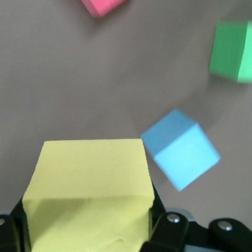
Operator: Does the light blue block at (x=180, y=149) measure less than 110 mm from side to side?
Robot: yes
Operator: Please tell me the depth of the light blue block at (x=180, y=149) as seen from the camera.
Robot: 307 mm
